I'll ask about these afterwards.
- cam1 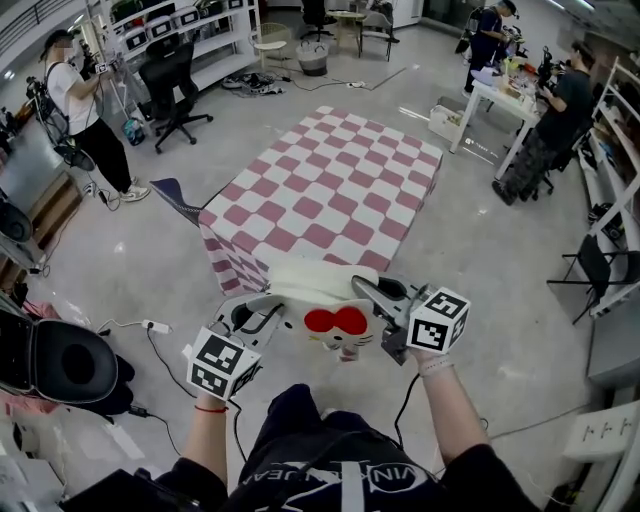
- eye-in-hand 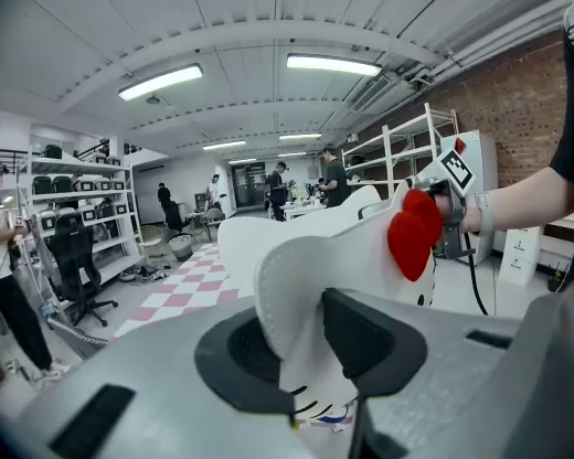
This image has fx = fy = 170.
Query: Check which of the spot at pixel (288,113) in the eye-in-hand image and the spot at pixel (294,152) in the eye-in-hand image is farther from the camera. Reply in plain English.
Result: The spot at pixel (294,152) in the eye-in-hand image.
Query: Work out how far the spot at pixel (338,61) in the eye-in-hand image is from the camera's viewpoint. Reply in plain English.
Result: 1.29 m, roughly.
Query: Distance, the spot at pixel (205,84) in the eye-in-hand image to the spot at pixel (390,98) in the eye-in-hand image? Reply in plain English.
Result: Close to 3.30 m.
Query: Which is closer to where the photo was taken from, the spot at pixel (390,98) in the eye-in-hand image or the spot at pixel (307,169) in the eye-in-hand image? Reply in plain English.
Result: The spot at pixel (390,98) in the eye-in-hand image is closer to the camera.
